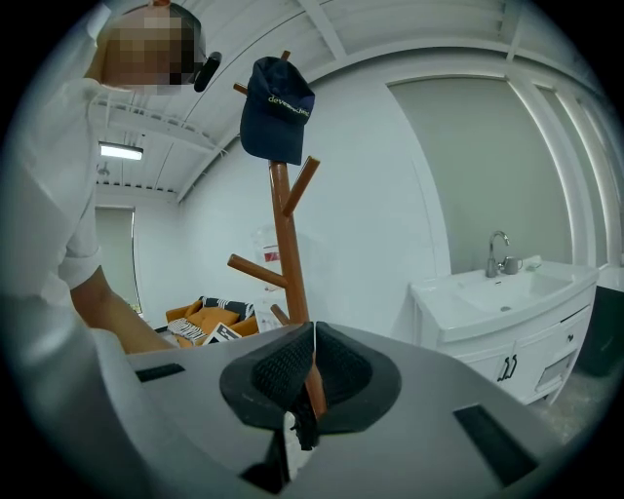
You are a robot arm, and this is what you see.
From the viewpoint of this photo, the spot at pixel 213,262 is 191.4 cm away.
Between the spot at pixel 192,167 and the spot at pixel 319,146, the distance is 249.5 cm.
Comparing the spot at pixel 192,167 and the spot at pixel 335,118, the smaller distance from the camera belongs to the spot at pixel 335,118.
